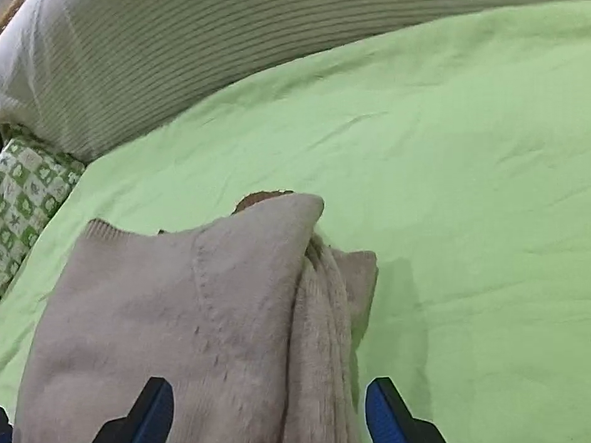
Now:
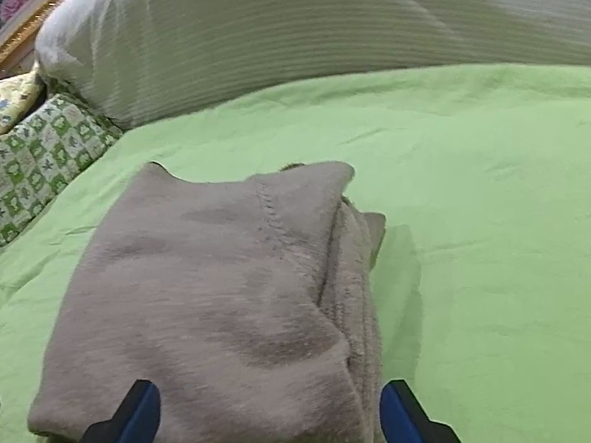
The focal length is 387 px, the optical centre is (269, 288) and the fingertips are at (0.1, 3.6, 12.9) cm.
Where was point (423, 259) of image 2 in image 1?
[432, 315]
